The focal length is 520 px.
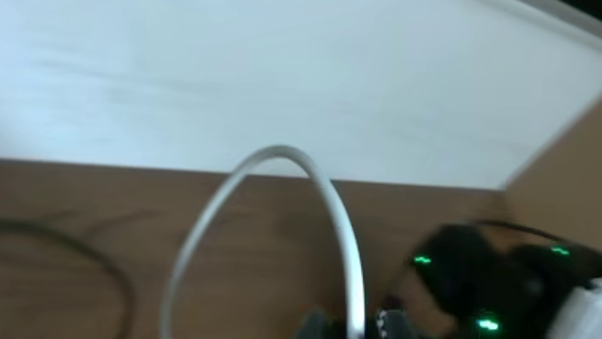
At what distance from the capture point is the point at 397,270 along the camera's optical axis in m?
0.773

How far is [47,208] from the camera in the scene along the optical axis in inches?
22.88

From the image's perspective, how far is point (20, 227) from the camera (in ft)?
1.816

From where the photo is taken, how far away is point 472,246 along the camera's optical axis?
0.447m

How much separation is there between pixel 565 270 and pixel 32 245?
0.493 m

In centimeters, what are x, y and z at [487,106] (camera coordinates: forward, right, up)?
(81.0, 30.0, 10.1)

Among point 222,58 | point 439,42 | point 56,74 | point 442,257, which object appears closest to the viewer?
point 442,257

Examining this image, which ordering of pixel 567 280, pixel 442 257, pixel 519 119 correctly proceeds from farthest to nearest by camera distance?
pixel 519 119
pixel 442 257
pixel 567 280

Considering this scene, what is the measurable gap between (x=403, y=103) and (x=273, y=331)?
35.5cm

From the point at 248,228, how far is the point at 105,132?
0.210m

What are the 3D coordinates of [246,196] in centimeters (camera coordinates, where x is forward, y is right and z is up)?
(72.7, -7.2, -3.7)

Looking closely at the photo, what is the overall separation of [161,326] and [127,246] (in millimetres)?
99

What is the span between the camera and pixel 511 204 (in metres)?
1.036

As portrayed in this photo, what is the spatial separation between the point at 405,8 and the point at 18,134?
1.449 feet

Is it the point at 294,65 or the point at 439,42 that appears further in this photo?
the point at 439,42

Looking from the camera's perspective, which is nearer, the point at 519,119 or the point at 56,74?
the point at 56,74

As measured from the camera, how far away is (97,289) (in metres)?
0.550

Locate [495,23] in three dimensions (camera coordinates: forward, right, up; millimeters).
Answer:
(660, 256, 193)

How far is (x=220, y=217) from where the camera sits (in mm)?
683

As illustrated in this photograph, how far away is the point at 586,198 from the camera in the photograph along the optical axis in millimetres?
902

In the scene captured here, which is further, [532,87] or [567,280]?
[532,87]

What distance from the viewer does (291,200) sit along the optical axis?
76.4 centimetres

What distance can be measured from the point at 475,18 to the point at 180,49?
0.365m
